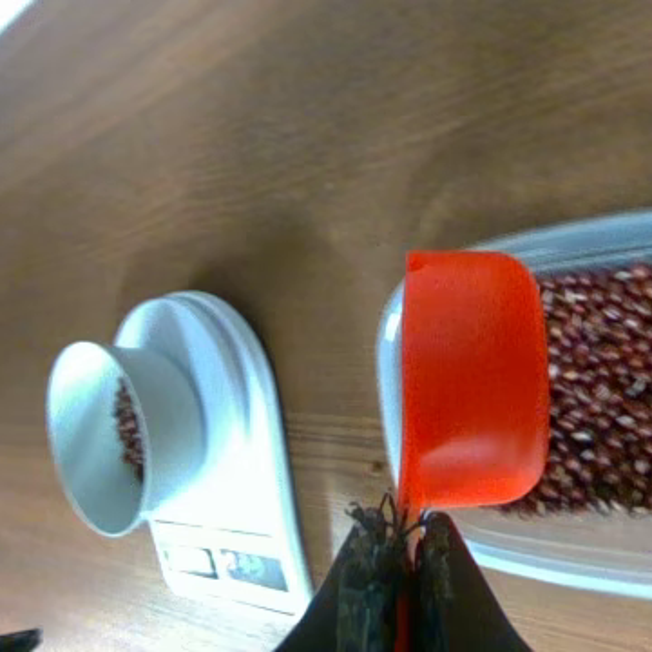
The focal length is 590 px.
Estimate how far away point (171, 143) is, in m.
0.43
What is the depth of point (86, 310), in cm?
52.6
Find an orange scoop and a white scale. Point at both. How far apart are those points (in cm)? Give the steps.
Orange scoop: pixel (475, 453), depth ≈ 10.2 cm
White scale: pixel (225, 531), depth ≈ 39.4 cm
Gap in the image plane ≈ 18.1 cm
Depth gap = 39.4 - 10.2 = 29.2 cm
Total distance = sqrt(gap in the image plane^2 + depth gap^2) = sqrt(18.1^2 + 29.2^2) = 34.4 cm
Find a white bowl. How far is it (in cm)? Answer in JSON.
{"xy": [116, 500], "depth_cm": 38.5}
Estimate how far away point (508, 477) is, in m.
0.10
